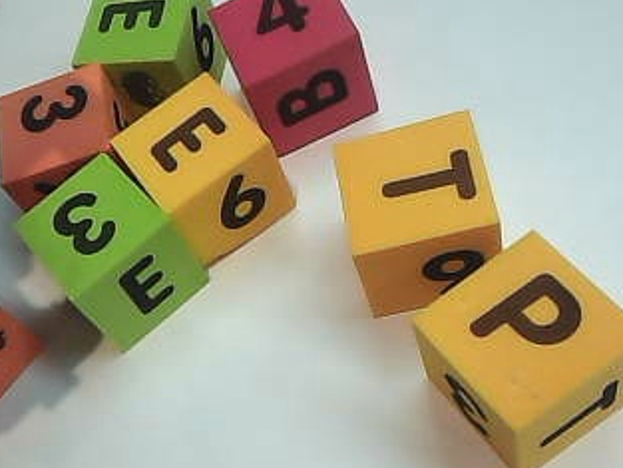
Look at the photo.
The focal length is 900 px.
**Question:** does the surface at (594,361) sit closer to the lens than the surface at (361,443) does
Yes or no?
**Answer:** yes

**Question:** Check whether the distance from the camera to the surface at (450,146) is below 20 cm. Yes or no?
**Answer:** no

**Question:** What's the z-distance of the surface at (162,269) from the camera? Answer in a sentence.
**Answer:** The photo places the surface at (162,269) at a depth of 36.1 cm.

